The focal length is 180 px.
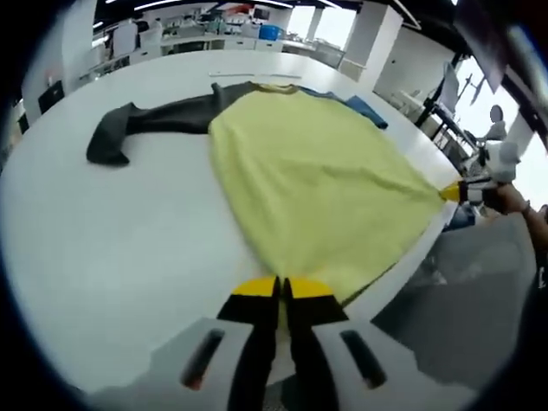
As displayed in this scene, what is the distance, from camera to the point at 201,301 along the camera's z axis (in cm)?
11.7

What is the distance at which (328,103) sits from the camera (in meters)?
0.361

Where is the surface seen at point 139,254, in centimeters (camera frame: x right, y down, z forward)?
(-11.7, 4.4, 12.3)

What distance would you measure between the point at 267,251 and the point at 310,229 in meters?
0.045

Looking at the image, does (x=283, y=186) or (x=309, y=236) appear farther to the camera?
(x=283, y=186)

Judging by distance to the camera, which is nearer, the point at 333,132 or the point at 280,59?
the point at 333,132

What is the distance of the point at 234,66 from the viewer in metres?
0.471

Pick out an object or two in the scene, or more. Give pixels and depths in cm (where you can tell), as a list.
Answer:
- desk [117,248]
- dark grey garment [160,118]: 21.6 cm

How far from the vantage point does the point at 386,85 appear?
11.462 feet

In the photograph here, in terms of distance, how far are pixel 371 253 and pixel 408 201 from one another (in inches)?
5.53

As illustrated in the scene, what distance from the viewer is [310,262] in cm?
14.1

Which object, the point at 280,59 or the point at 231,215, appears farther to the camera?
the point at 280,59

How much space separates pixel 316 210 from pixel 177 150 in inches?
7.20

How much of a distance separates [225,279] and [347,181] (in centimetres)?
18.1

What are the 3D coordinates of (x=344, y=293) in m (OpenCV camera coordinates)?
(0.057, 0.073, 0.129)

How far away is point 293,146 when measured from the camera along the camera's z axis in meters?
0.237

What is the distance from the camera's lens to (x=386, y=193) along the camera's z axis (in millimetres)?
221

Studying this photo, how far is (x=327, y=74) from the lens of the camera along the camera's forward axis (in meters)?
0.635
